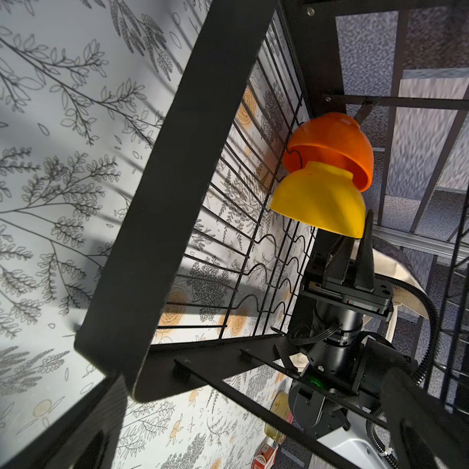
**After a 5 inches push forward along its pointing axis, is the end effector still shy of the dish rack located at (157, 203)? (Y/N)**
N.

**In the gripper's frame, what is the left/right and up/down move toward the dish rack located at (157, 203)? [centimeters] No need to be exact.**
Left: 5 centimeters / up: 4 centimeters.

